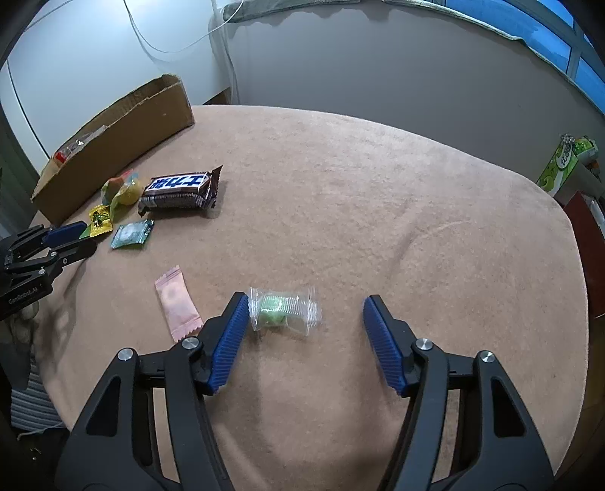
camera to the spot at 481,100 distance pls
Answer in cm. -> 38.8 cm
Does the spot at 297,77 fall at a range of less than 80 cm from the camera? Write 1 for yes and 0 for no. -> 1
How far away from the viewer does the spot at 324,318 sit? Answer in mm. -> 119 mm
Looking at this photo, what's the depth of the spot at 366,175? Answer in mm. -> 177 mm
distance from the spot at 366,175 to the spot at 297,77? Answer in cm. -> 59.2 cm
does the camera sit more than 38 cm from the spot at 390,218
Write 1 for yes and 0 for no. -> 0
